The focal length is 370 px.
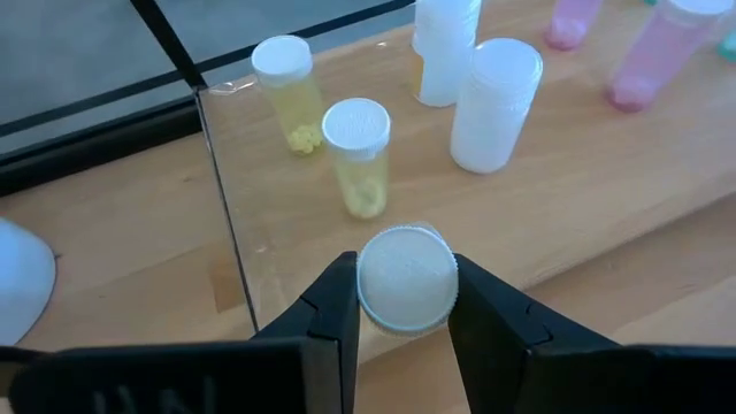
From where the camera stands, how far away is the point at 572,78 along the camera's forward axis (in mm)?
230

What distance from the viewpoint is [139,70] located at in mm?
1599

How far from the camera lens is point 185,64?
237 millimetres

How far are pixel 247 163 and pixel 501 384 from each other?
0.18 metres

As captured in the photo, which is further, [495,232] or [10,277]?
[10,277]

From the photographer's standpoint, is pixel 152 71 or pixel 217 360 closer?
pixel 217 360

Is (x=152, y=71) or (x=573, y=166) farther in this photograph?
(x=152, y=71)

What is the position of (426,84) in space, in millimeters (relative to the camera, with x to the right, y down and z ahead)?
(32, -73, 216)

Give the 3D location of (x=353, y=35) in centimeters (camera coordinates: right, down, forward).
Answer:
(-7.7, -76.4, 161.5)

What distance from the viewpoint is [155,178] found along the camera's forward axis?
0.27m

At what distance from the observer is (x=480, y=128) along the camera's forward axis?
6.87 inches

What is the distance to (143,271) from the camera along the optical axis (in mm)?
236

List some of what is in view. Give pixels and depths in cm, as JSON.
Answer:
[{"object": "white ribbed cap", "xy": [405, 276], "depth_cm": 9.5}, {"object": "black frame rod", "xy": [227, 207], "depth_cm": 20.3}]

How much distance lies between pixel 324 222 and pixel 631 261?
0.18 m

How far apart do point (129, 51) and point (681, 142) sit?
204.9 centimetres

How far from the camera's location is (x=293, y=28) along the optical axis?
1.67 metres

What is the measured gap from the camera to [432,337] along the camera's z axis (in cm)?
20.6

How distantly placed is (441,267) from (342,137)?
71mm
